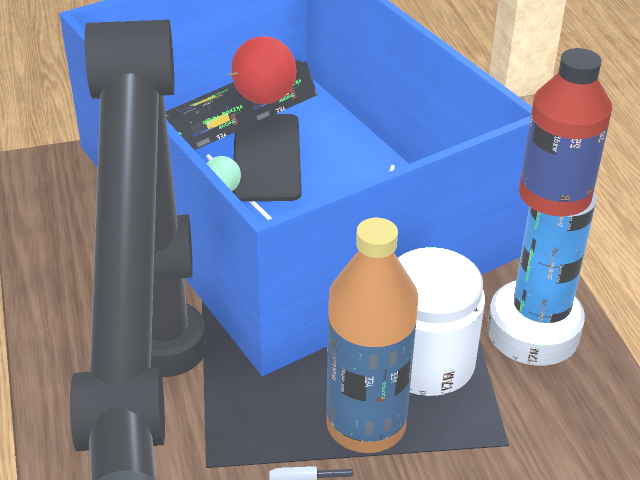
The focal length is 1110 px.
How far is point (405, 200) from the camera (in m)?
0.953
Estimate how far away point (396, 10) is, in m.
1.134
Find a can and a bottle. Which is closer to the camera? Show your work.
Can: pixel (532, 334), depth ≈ 98.1 cm
Bottle: pixel (370, 343), depth ≈ 83.5 cm
Comparison: 83.5 < 98.1
Closer: bottle
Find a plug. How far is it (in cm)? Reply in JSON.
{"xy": [307, 473], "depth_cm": 89.4}
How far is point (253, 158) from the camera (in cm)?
119.9
